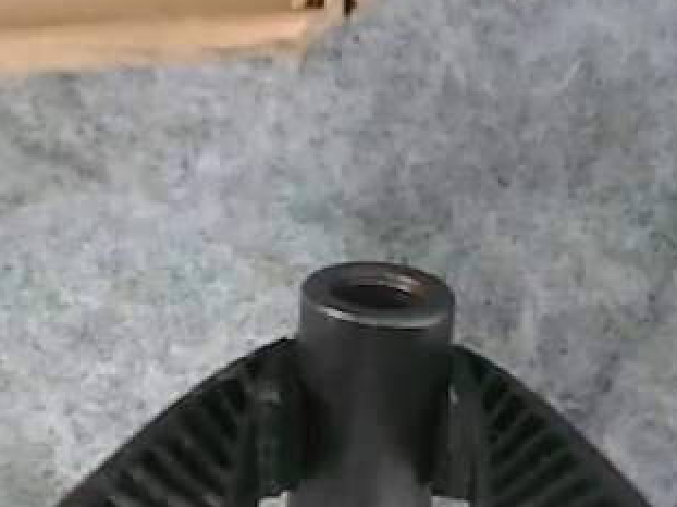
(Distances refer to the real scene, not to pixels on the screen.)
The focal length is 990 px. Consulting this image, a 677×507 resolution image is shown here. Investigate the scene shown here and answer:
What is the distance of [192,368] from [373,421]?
3.9 centimetres

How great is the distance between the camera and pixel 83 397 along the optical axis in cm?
14.7

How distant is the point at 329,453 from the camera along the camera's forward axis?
0.384 feet

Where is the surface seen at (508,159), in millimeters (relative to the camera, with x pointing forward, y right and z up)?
(136, 24, 13)

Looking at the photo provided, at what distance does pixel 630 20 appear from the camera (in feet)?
0.430

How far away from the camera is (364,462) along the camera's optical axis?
0.381ft

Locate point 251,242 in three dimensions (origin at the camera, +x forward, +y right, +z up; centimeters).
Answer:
(14.1, -1.2, 0.2)

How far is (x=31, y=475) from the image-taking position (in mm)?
149

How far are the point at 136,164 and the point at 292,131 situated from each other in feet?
0.074

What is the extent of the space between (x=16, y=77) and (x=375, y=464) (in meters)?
0.073

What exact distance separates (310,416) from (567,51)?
6.0 cm

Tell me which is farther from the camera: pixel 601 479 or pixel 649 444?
pixel 649 444

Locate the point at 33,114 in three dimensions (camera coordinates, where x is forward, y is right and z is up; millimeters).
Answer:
(140, -42, 20)

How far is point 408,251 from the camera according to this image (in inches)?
5.49

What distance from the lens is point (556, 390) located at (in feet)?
0.463

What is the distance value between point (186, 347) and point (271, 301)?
0.014 metres

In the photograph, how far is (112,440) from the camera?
14.8cm

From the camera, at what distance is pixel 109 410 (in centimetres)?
14.7

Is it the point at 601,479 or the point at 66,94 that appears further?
the point at 66,94

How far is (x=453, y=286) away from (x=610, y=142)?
0.098 feet
